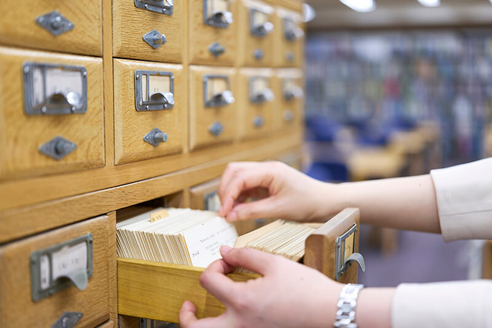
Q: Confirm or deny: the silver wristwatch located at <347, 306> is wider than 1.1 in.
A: No
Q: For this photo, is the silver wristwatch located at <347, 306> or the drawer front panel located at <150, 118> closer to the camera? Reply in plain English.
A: Of the drawer front panel located at <150, 118> and the silver wristwatch located at <347, 306>, the one nearer the lens is the silver wristwatch.
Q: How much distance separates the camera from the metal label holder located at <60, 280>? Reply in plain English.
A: The range from the camera to the metal label holder located at <60, 280> is 0.847 m.
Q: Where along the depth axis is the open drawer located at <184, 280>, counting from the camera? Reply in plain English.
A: In camera coordinates, the open drawer located at <184, 280> has a depth of 0.896 m.
